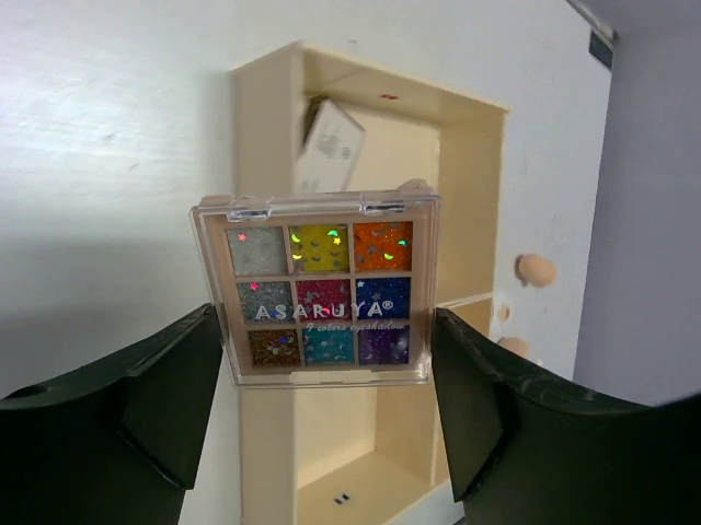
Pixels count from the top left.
* **depth reading for the multicoloured glitter palette at (318, 287):** 0.134 m
* **3D dist the cream tray at (263, 142) to the multicoloured glitter palette at (318, 287):** 0.154 m
* **straight-line distance pixel (330, 28) to pixel (506, 24):** 0.269 m
* **estimated depth of the cream tray at (263, 142):** 0.259 m
